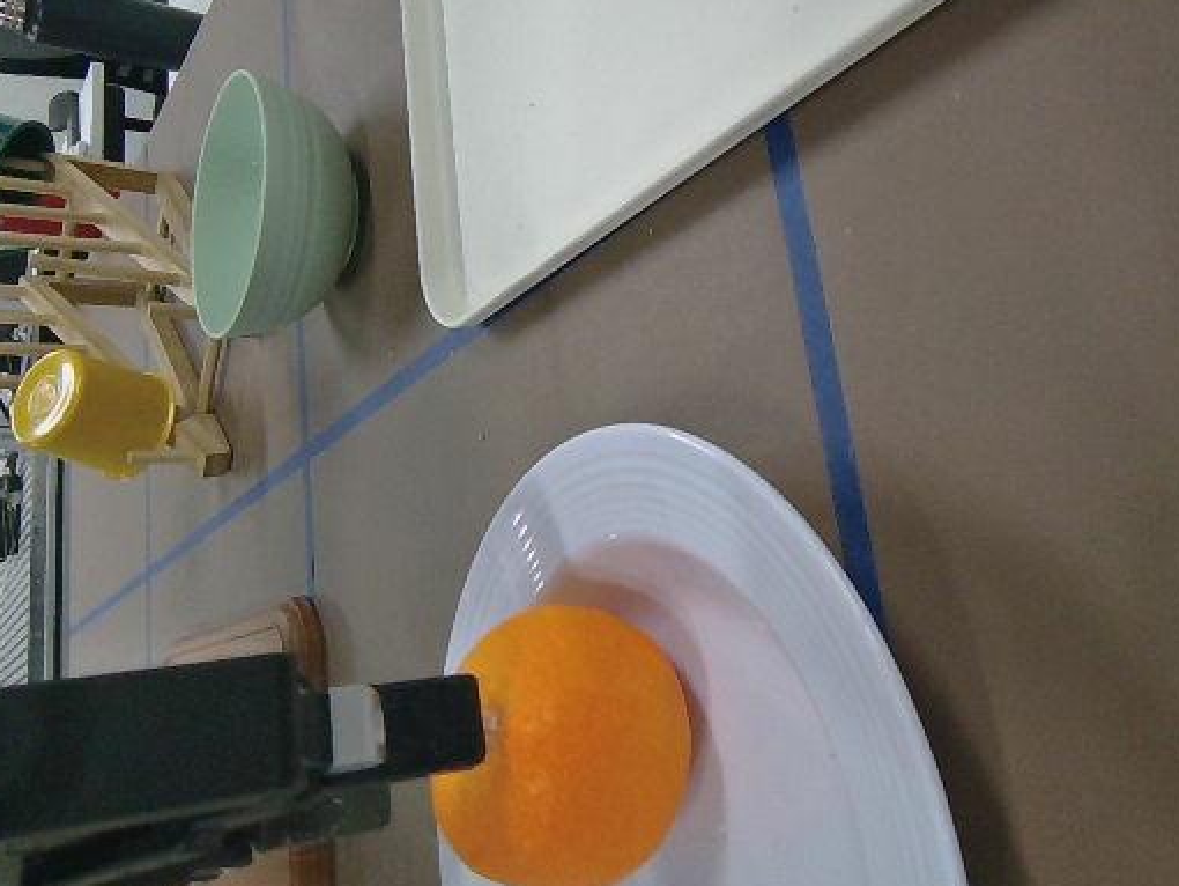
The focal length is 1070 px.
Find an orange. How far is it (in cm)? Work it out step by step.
Location: (569, 803)
Opposite edges: (485, 731), (685, 780)
Size in the image = √((685 − 485)² + (780 − 731)²) = 206 px
Actual size ≈ 5.4 cm
Depth = focal length × actual size / size in the image = 1070 × 5.4 / 206 = 28.0 cm
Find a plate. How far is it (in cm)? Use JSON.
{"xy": [817, 799], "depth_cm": 25.3}
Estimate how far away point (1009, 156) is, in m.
0.236
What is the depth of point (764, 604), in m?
0.245
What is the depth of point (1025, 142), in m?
0.233
